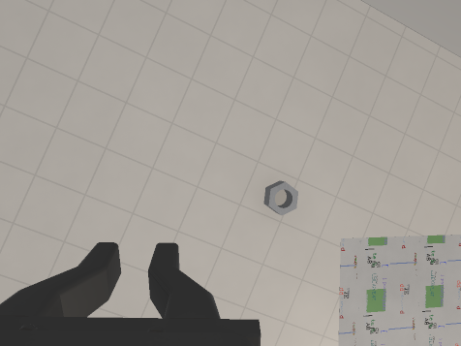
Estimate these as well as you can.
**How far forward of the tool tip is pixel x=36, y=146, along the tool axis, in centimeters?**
20.6

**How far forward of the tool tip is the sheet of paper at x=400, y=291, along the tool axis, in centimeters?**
23.6

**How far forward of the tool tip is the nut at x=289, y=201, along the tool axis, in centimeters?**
23.2

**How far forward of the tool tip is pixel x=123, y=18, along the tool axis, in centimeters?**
26.0

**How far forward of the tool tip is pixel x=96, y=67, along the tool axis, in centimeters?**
24.1

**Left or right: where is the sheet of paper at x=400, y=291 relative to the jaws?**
right

